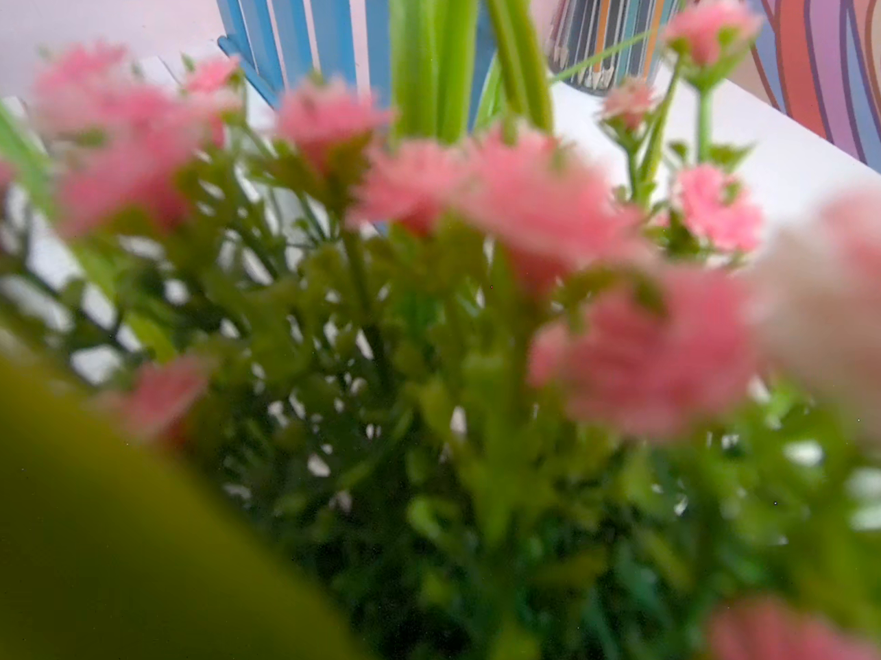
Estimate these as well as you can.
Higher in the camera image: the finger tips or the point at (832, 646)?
the finger tips

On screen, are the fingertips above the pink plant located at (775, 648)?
yes

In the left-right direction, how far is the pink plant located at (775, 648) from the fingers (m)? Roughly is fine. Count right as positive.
0.03

